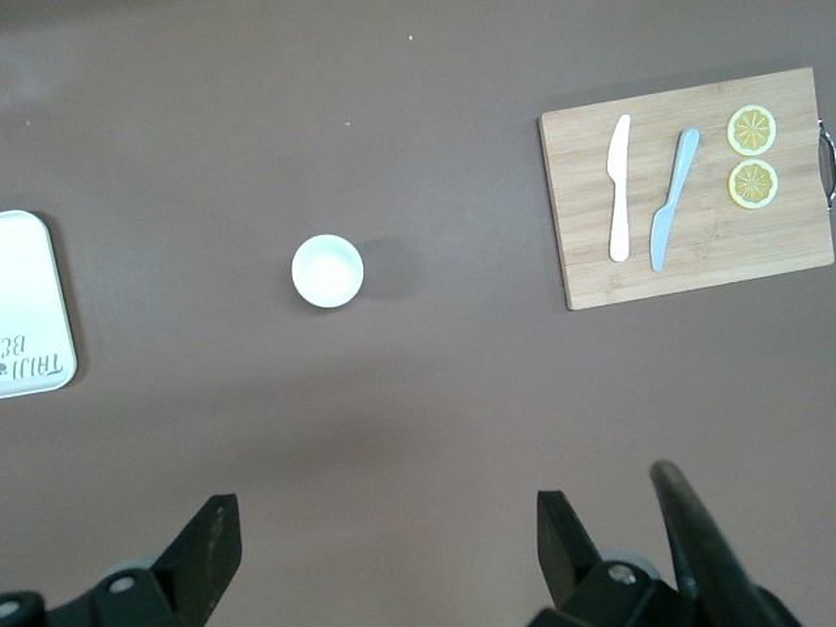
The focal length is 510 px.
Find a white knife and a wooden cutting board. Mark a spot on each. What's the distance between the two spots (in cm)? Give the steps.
White knife: pixel (617, 160), depth ≈ 59.4 cm
Wooden cutting board: pixel (724, 242), depth ≈ 60.5 cm
Gap in the image plane ≈ 16.5 cm
Depth gap = 60.5 − 59.4 = 1.1 cm
Total distance = √(gap in the image plane² + depth gap²) = √(16.5² + 1.1²) = 16.5 cm
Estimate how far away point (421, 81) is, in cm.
60.0
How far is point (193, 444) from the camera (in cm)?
62.8
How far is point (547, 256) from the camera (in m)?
0.61
